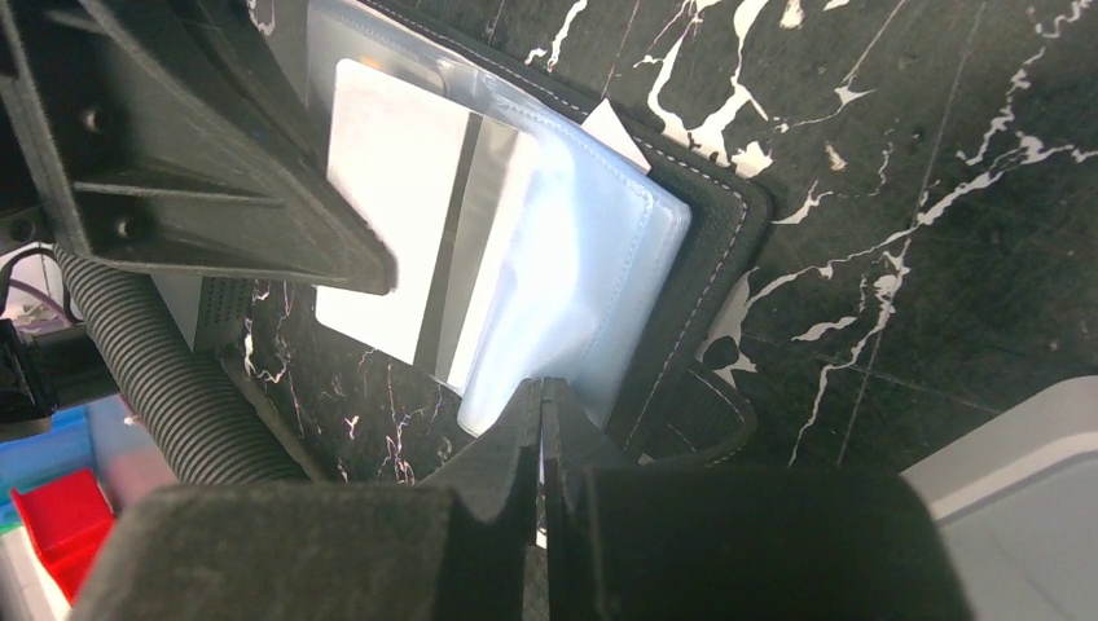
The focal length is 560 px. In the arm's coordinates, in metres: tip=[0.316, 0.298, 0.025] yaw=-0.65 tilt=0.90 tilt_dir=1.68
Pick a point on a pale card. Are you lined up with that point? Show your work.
Pale card: at (389, 214)
Going straight down, the gripper lands at: (567, 376)
Gap right in the picture ~ -0.050 m
Gap up in the picture ~ 0.044 m
Picture right, in the arm's axes = (cos(yaw), sin(yaw)) = (cos(-0.65), sin(-0.65)) = (0.796, -0.605)
Picture up, in the arm's axes = (-sin(yaw), cos(yaw)) = (0.605, 0.796)
Move = gap right * picture right + gap up * picture up = -0.050 * (0.796, -0.605) + 0.044 * (0.605, 0.796) = (-0.013, 0.065) m
New position = tip + move = (0.316, 0.298) + (-0.013, 0.065) = (0.303, 0.363) m
Length of the move = sqrt((-0.013)**2 + 0.065**2) = 0.066 m
Lined up (within 0.02 m)? 0.066 >= 0.02, so no
